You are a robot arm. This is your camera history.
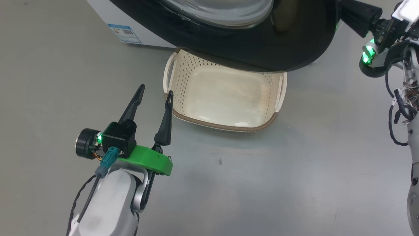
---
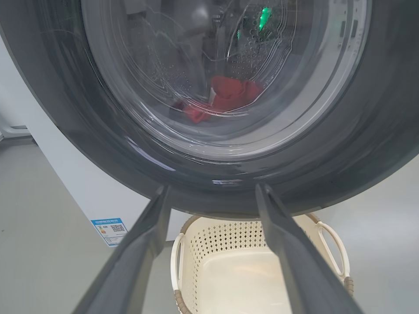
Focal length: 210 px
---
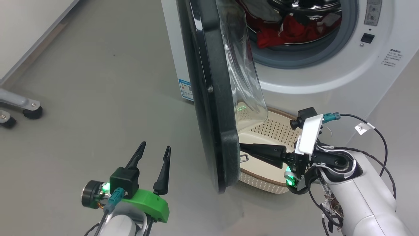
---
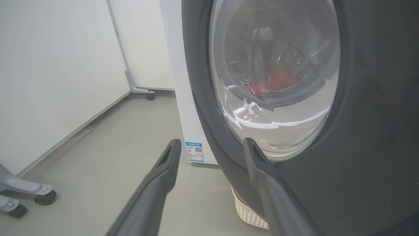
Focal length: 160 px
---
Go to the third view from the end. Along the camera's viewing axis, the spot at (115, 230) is 46.6 centimeters out.
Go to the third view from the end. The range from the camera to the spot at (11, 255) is 42.2 centimeters.
